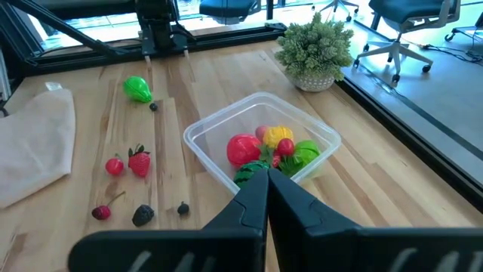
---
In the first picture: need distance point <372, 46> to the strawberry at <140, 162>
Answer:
Around 3316mm.
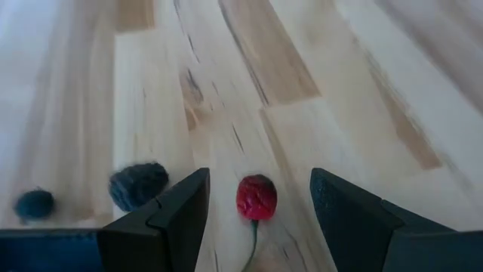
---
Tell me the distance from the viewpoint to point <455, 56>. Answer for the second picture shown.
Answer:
Around 176mm.
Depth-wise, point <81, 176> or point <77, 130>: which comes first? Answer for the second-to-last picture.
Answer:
Point <81, 176>.
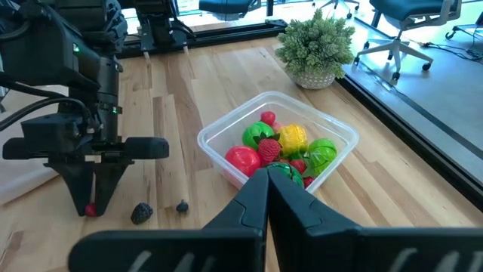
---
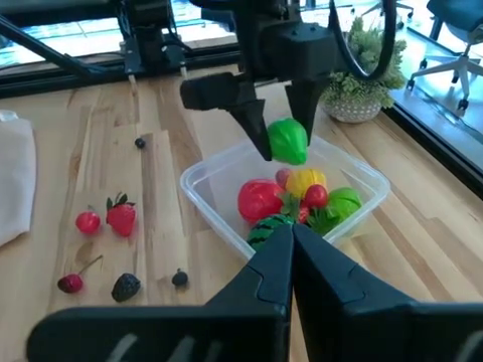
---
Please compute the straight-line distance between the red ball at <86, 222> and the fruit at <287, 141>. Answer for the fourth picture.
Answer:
Around 244mm.
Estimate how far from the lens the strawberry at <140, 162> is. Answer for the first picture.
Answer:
Around 372mm.
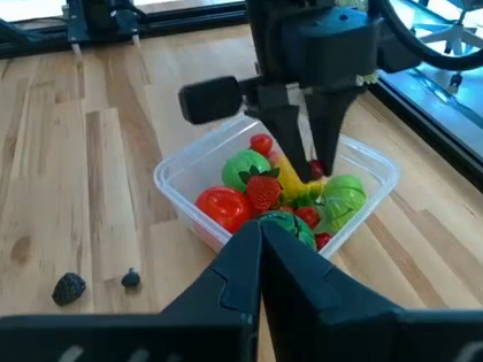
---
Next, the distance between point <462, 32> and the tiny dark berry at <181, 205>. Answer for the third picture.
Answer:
Around 4207mm.
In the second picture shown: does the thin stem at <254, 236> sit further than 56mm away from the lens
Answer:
Yes.
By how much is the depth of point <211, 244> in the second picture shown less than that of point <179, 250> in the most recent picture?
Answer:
239mm.
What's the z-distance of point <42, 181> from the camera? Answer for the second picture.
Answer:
Around 132mm.
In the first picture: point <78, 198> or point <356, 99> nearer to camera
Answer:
Point <78, 198>.
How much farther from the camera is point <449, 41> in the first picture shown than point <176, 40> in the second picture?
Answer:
2824mm.
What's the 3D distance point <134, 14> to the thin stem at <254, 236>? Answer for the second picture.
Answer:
Around 203mm.
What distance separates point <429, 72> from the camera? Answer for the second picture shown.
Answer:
Around 168mm.
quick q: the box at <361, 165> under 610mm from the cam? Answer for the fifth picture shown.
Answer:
Yes.
